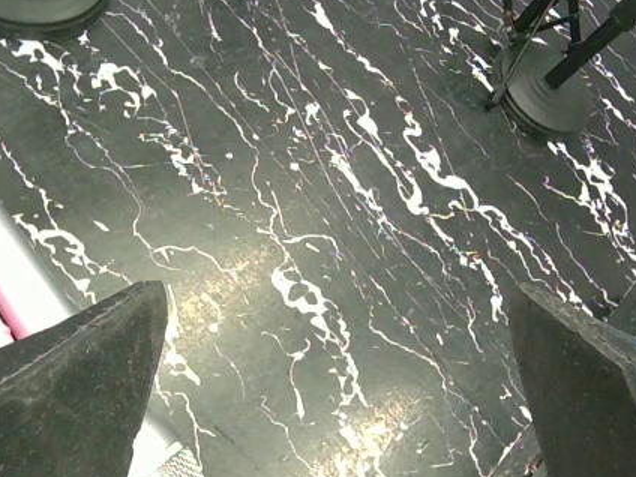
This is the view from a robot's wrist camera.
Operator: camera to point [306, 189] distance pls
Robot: 43.7 cm.
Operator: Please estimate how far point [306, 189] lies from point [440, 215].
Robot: 11.3 cm.
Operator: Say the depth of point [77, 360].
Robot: 10.1 cm.
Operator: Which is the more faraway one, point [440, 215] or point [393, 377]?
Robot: Point [440, 215].
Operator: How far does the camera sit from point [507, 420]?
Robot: 42.2 cm.
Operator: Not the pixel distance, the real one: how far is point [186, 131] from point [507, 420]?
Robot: 31.1 cm.
